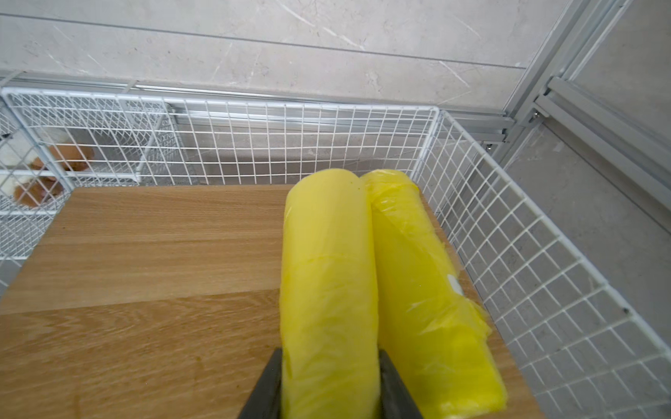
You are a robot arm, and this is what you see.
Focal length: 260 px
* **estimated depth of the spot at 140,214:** 0.188 m
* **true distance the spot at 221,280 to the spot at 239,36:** 0.232 m
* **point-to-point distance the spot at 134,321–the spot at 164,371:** 0.033 m
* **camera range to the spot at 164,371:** 0.128 m
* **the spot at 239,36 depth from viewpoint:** 0.266 m
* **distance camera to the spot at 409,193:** 0.139 m
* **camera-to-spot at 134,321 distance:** 0.141 m
